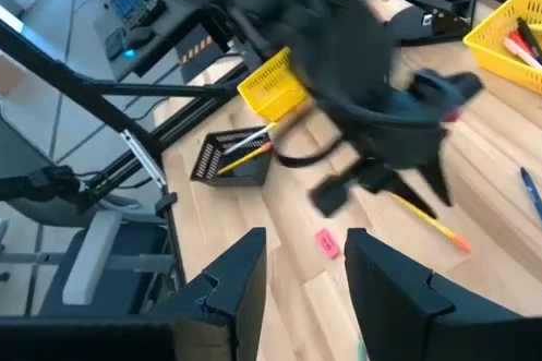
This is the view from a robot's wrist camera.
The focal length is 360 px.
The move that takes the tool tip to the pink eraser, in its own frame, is 6.6 centimeters to the right, 22.1 centimeters down and 37.6 centimeters forward.
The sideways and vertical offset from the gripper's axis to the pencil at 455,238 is 21.9 centimeters to the right and 17.2 centimeters down.
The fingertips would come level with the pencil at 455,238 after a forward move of 30.3 centimeters.
